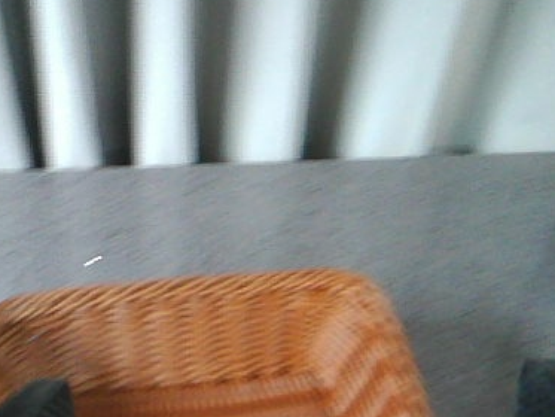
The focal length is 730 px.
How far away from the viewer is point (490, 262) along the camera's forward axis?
22.71 inches

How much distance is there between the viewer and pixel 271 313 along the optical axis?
452 millimetres

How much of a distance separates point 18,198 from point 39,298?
18.8 cm

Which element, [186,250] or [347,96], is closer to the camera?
[186,250]

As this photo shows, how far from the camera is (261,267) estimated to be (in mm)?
556

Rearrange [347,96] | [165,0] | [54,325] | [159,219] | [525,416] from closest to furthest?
[525,416] → [54,325] → [165,0] → [159,219] → [347,96]

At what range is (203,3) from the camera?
56.8 cm

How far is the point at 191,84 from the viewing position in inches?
23.77

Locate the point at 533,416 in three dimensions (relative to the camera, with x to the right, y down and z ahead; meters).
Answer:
(0.035, 0.029, 0.098)

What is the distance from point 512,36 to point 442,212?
0.16 m

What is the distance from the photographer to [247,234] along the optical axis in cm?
58.2

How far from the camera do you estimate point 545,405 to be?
95 mm

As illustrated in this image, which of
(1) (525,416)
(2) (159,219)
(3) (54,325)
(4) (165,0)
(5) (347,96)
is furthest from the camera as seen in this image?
(5) (347,96)

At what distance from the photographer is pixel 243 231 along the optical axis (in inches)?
23.04

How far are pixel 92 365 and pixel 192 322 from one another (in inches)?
2.54

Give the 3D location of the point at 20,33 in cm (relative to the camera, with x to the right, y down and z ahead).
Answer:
(-19.3, -13.1, 56.6)

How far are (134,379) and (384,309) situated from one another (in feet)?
0.52

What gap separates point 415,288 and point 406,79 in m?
0.18

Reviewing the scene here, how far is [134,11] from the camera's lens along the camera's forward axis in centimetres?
55.6

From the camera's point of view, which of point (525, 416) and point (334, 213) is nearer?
point (525, 416)

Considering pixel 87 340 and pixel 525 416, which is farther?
pixel 87 340

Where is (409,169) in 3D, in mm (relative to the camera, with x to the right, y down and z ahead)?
(122, -36, 666)

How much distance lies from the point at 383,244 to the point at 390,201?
0.06 m
